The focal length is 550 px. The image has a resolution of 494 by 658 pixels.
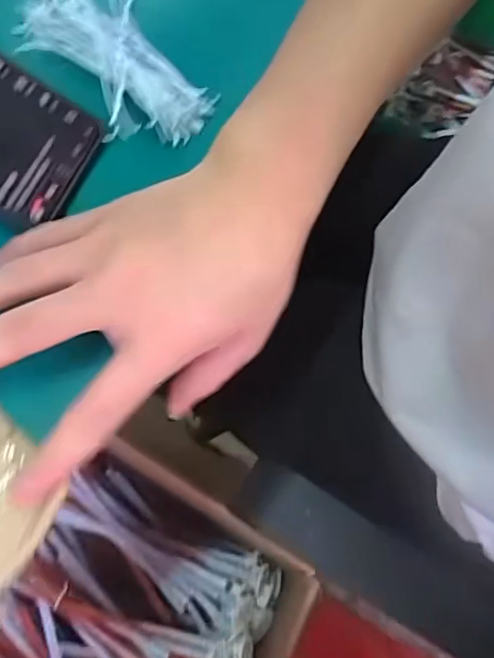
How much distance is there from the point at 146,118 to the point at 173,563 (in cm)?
60.5

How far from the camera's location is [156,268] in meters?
0.226

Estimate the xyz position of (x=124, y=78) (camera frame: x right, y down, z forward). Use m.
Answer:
(-0.071, -0.145, 0.302)

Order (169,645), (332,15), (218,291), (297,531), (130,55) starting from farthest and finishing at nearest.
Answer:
(169,645) > (297,531) > (130,55) > (332,15) > (218,291)

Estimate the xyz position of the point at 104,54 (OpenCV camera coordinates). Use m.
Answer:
(-0.085, -0.163, 0.308)

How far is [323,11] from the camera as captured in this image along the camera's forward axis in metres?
0.264

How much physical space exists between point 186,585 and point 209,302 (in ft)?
1.984

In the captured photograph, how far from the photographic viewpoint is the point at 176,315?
22.7 centimetres

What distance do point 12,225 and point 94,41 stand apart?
0.133 meters

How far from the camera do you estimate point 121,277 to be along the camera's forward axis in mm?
226

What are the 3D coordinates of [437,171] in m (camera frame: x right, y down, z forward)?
(0.106, -0.089, 0.302)

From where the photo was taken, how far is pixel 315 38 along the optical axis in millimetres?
264

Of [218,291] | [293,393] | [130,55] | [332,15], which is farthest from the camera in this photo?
[293,393]

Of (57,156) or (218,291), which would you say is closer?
(218,291)

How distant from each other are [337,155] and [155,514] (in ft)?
2.282

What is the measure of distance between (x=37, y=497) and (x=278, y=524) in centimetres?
20.5

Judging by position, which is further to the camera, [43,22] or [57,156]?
[43,22]

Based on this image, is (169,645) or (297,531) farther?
(169,645)

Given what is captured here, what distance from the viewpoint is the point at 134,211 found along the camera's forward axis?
0.792 feet

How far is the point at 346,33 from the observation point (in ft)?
0.869

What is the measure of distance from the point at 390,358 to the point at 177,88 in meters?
0.233

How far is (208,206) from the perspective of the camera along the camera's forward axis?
0.766 ft

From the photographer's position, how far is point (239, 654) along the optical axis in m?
0.681
